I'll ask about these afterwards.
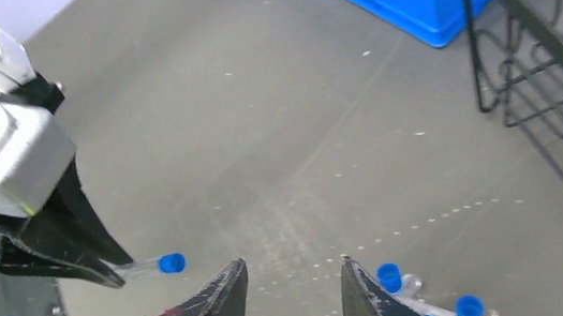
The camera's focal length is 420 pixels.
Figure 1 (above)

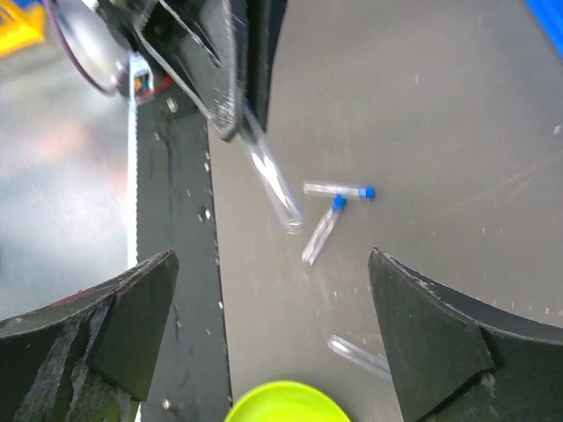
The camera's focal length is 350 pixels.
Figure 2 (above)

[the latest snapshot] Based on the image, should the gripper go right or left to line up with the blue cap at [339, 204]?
right
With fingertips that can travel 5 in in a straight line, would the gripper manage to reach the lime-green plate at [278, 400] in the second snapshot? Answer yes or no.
no
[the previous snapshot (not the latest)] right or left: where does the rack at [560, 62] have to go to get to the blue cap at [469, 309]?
left
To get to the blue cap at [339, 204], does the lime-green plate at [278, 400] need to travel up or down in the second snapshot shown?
up
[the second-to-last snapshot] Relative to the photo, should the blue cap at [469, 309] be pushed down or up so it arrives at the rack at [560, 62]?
up
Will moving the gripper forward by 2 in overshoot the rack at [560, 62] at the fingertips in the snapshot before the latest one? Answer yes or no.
no
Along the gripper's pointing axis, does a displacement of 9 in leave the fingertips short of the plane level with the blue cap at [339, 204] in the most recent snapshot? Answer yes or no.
no
